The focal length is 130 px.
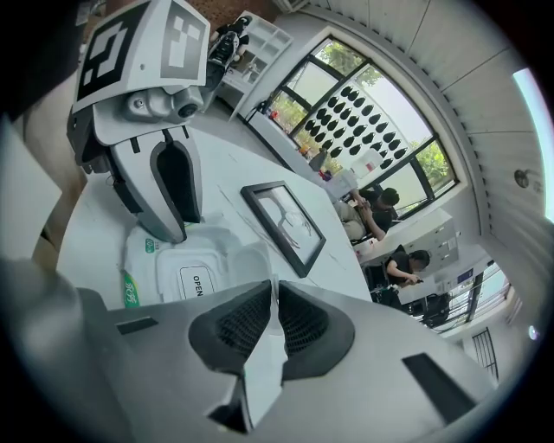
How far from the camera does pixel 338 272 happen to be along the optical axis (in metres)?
0.326

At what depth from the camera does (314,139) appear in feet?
7.256

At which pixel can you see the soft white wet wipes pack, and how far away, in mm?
(186, 263), 106 mm

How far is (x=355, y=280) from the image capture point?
0.366 m

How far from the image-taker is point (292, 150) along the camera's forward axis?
2193 millimetres

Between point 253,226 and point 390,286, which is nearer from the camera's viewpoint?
point 253,226

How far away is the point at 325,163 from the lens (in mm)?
2324

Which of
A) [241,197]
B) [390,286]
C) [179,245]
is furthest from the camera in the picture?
[390,286]

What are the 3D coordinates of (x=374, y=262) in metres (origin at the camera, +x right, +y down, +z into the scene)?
(1.605, 0.752, 1.801)

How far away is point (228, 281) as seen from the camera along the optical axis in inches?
5.34

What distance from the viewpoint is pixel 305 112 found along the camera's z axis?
6.756 ft

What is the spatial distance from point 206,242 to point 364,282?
1.780ft

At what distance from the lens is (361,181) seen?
212.3 cm

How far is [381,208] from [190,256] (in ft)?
6.021

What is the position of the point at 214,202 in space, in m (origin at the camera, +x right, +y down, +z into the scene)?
(-0.100, -0.023, 0.196)

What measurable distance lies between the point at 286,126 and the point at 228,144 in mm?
2647

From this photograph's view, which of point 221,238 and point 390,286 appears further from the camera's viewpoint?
point 390,286

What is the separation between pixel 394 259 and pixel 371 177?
1470 millimetres
